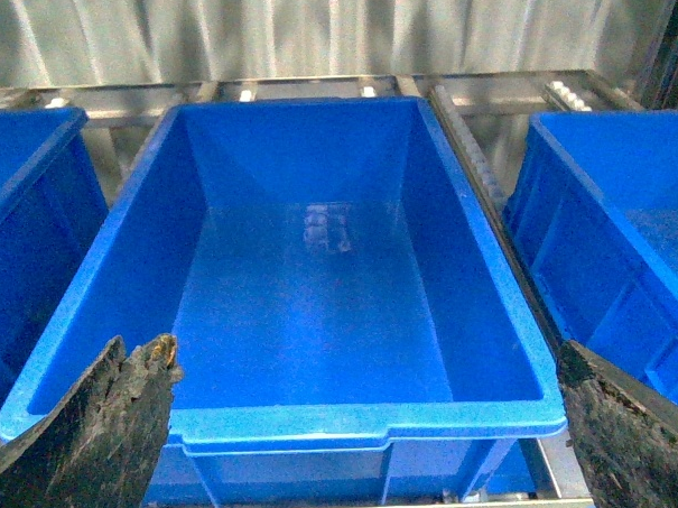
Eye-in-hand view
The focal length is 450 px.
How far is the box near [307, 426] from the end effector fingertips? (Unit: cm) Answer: That's about 17.9 cm.
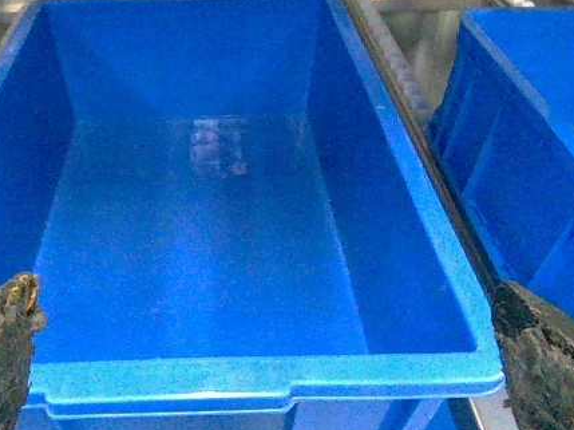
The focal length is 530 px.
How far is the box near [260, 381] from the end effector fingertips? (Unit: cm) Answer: That's about 17.9 cm.
